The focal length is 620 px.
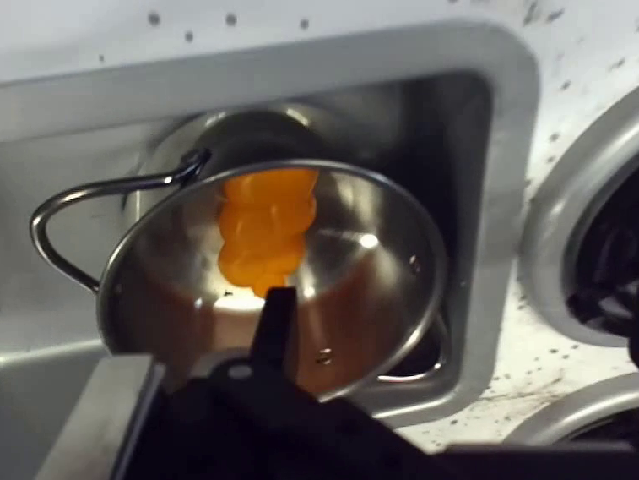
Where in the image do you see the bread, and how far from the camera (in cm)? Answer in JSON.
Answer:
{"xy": [268, 229], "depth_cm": 23.5}

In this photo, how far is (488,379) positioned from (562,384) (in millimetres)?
48

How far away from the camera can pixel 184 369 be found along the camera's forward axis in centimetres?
25.3

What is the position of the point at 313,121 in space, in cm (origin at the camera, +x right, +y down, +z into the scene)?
(-0.2, -4.2, 22.0)

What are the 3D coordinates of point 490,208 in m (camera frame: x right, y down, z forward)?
(0.058, -0.011, 0.208)

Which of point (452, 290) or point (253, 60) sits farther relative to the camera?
point (452, 290)

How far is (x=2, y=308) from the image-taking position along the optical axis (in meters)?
0.285

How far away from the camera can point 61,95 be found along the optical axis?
164 mm

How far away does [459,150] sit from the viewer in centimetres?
20.3

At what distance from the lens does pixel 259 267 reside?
248mm

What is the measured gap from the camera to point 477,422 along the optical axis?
0.303 m

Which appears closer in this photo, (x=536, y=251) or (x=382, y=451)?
(x=382, y=451)

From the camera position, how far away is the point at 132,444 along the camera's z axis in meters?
0.095

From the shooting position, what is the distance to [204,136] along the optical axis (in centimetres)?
20.8

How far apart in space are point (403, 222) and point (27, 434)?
188mm

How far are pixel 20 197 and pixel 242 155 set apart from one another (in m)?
0.101

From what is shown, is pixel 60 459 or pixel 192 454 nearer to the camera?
pixel 60 459

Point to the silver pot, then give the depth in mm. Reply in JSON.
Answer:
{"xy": [397, 305], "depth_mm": 255}

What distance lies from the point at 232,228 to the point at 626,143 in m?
0.140
